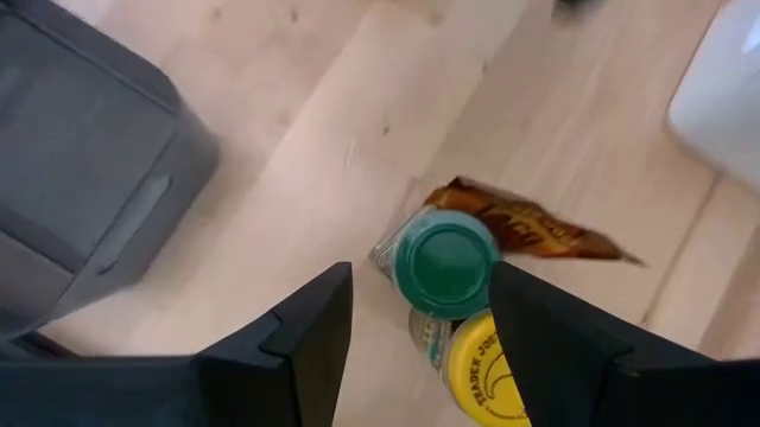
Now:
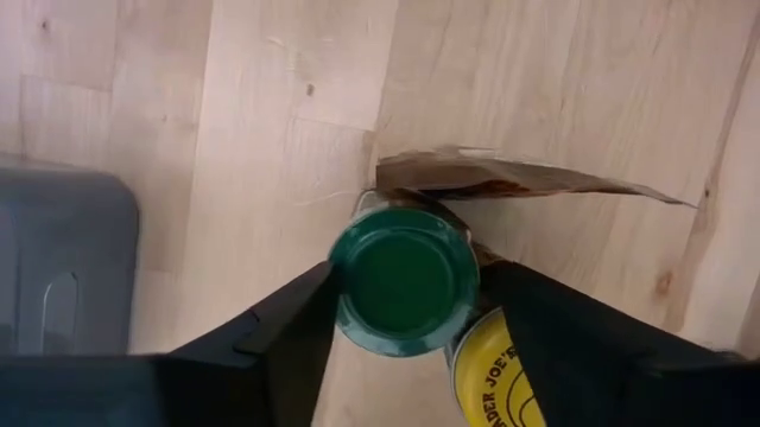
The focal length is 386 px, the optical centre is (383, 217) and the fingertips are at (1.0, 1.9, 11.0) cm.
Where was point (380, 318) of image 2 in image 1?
[426, 285]
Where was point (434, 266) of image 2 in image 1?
[467, 253]
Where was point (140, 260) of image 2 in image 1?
[196, 202]
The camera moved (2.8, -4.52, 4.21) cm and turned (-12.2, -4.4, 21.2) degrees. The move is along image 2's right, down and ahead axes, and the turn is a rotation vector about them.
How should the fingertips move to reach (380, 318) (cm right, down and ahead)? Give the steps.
In image 1: (426, 285)
Lens distortion: small
With the camera's turn undone = (426, 285) rotated by (12.2, 4.4, -21.2) degrees = (462, 179)
Disparity in y = 179 - 318 = -139 px
Pixels from centre = 179 - 217 = -38 px
Depth = (focal length * move down - pixels from centre * move ahead) / disparity = (386 * (-4.52) - (-38) * 4.21) / (-139) = (-1744.72 - (-159.98)) / (-139) = -1584.74 / (-139) = 11.4 cm
Right of the camera = (x - centre x) * depth / focal length = (380 - 383) * 11.4 / 386 = -0.1 cm
Down from the camera = (y - centre y) * depth / focal length = (318 - 217) * 11.4 / 386 = 3.0 cm
Offset = (right, down, depth) - fingertips = (-0.1, 3.0, 11.4) - (1.0, 1.9, 11.0) = (-1.1, 1.1, 0.4) cm
Between the fingers? maybe
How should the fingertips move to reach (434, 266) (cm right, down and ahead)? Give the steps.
In image 1: (467, 253)
Lens distortion: small
With the camera's turn undone = (467, 253) rotated by (12.2, 4.4, -21.2) degrees = (492, 133)
Disparity in y = 133 - 266 = -133 px
Pixels from centre = 133 - 217 = -84 px
Depth = (focal length * move down - pixels from centre * move ahead) / disparity = (386 * (-4.52) - (-84) * 4.21) / (-133) = (-1744.72 - (-353.64)) / (-133) = -1391.08 / (-133) = 10.5 cm
Right of the camera = (x - centre x) * depth / focal length = (434 - 383) * 10.5 / 386 = 1.4 cm
Down from the camera = (y - centre y) * depth / focal length = (266 - 217) * 10.5 / 386 = 1.3 cm
Offset = (right, down, depth) - fingertips = (1.4, 1.3, 10.5) - (1.0, 1.9, 11.0) = (0.4, -0.6, -0.5) cm
Between the fingers? yes
